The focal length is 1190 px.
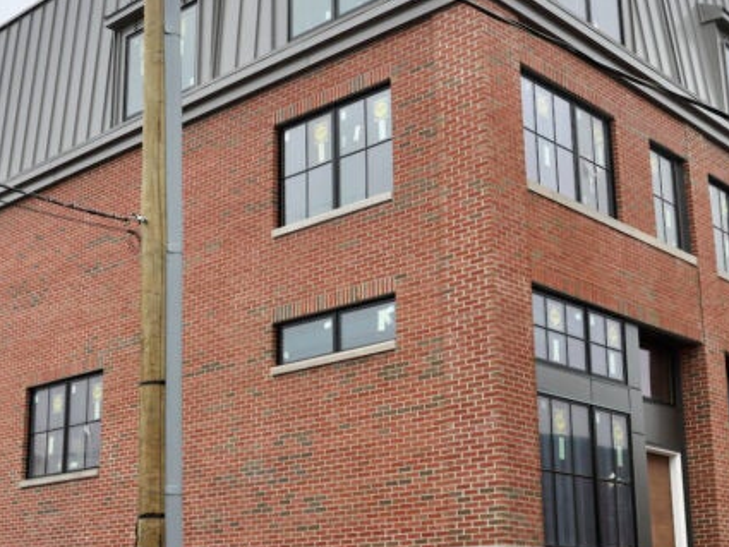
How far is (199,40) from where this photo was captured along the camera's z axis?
1813cm

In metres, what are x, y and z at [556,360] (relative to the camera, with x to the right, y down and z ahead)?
(2.30, 1.05, 14.31)

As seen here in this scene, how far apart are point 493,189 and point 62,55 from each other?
34.0ft

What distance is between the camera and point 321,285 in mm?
15166

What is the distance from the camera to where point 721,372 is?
1725cm

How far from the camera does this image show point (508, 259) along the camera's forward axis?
537 inches

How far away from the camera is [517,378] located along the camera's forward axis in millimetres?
13341

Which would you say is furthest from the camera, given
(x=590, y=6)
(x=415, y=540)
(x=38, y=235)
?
(x=38, y=235)

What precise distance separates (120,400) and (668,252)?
26.8 feet

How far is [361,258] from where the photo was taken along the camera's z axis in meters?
14.8

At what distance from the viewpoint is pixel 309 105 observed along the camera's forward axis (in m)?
16.1

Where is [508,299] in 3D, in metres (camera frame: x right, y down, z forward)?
(1.62, 0.30, 13.48)

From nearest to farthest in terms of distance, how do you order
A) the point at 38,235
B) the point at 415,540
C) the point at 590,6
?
the point at 415,540, the point at 590,6, the point at 38,235

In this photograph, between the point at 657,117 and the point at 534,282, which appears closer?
the point at 534,282

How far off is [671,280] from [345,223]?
4893mm

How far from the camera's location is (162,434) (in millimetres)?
10748

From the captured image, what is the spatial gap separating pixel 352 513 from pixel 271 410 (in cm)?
202

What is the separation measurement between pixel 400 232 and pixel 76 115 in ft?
26.3

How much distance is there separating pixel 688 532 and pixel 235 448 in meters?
6.31

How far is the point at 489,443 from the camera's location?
42.2 feet

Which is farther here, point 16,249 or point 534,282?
point 16,249

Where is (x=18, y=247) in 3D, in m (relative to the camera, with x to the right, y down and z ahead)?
(-6.04, -0.44, 20.72)

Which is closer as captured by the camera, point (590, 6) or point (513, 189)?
point (513, 189)
